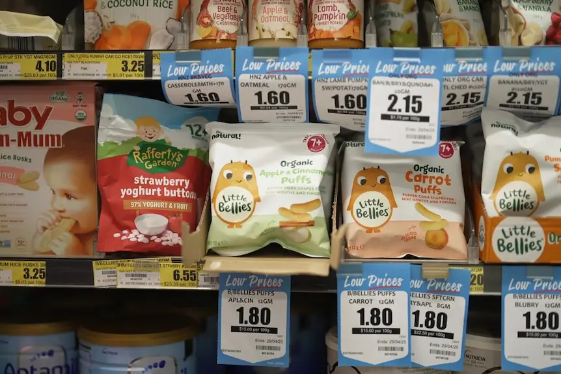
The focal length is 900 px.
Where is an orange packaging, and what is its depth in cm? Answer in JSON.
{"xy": [403, 203], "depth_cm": 98.0}
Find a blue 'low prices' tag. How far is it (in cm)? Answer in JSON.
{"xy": [405, 101], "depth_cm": 93.0}
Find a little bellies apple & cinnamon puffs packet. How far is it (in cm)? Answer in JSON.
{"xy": [271, 187], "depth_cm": 97.8}
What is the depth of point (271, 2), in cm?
98.1
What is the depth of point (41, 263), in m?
0.972
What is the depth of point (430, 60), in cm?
93.3
